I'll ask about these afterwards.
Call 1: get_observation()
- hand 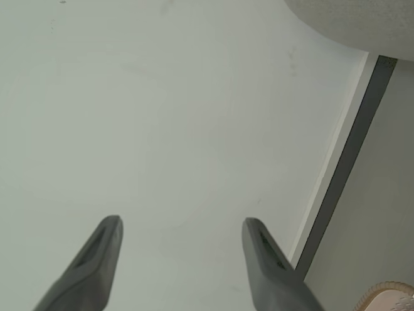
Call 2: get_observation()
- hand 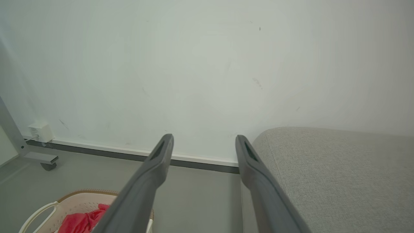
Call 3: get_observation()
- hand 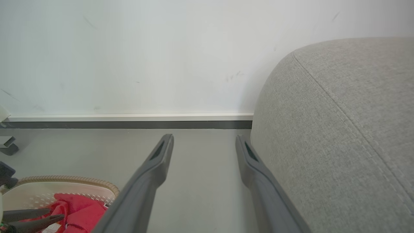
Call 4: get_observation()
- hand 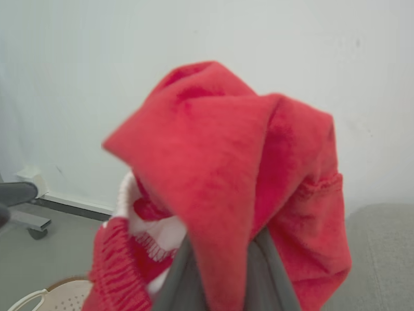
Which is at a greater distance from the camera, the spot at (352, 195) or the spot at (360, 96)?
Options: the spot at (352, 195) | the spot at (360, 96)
the spot at (352, 195)
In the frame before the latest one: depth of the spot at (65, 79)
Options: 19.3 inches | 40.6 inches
19.3 inches
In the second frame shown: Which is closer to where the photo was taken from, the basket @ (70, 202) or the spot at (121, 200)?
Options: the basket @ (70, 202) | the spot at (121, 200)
the spot at (121, 200)
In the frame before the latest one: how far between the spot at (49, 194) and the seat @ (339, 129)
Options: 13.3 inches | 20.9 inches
20.9 inches
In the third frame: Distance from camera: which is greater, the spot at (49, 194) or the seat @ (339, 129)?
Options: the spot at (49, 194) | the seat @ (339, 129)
the spot at (49, 194)
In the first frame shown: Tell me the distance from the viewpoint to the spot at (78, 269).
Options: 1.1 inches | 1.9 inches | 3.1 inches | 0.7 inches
3.1 inches
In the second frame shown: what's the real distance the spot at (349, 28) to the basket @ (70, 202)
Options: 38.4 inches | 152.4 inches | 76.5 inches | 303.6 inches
38.4 inches
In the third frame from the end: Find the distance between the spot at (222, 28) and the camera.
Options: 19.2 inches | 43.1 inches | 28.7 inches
19.2 inches
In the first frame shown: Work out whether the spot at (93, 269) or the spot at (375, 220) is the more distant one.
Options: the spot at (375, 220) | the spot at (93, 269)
the spot at (375, 220)
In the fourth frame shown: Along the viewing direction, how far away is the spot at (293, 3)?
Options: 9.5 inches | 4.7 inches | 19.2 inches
19.2 inches
